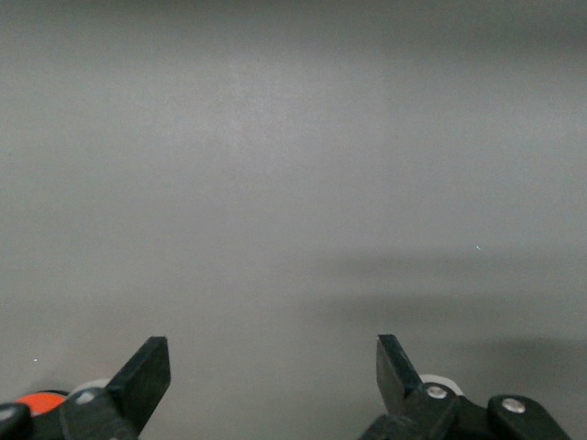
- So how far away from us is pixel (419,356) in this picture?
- 54.0 centimeters
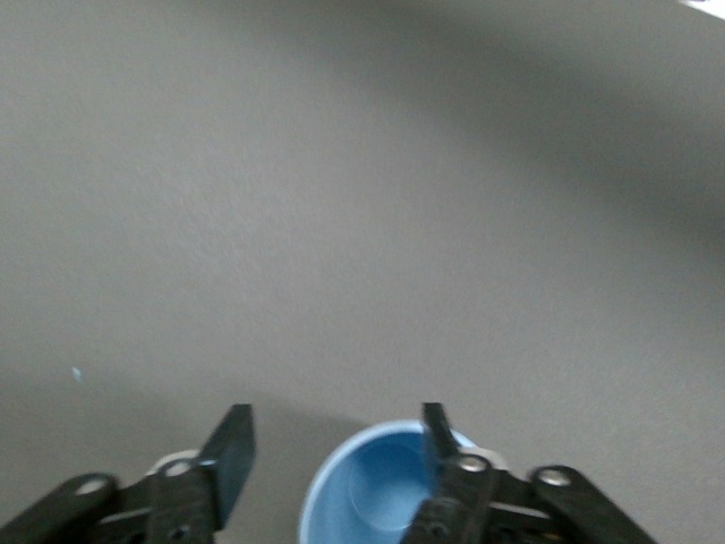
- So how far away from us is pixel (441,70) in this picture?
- 33.9 centimeters
